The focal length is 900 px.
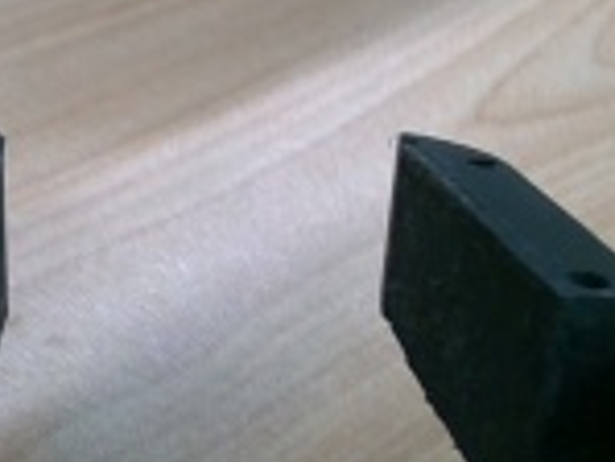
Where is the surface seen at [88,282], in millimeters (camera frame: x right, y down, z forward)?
(-32, 8, 129)

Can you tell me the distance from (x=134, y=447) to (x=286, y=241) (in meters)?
0.041

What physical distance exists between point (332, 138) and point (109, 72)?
40 millimetres

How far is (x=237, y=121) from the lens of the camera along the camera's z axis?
152 mm

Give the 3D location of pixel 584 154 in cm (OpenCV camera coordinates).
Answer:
(4.6, -1.3, 16.5)

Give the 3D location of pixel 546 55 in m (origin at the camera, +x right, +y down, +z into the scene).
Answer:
(0.043, -0.033, 0.178)

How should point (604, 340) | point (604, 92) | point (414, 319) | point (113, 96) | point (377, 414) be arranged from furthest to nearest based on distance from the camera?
point (604, 92)
point (113, 96)
point (377, 414)
point (414, 319)
point (604, 340)

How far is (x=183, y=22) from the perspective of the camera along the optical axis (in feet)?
0.534

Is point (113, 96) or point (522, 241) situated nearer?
point (522, 241)

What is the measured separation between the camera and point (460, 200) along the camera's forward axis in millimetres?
91

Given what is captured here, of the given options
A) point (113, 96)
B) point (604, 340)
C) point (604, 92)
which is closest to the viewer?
point (604, 340)

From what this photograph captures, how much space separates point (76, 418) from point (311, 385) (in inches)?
1.29

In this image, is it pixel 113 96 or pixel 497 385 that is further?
pixel 113 96

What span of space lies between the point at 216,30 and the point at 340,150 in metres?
0.033

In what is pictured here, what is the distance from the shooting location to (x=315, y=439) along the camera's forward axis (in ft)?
0.407

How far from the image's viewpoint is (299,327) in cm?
13.3

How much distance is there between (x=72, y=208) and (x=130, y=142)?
0.016 metres

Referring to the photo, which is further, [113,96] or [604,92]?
[604,92]

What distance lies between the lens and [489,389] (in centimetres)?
8.7

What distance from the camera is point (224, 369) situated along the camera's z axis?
0.127m

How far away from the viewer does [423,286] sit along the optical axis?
3.86 inches

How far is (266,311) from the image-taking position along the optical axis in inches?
5.24

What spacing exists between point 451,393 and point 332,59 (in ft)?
0.282
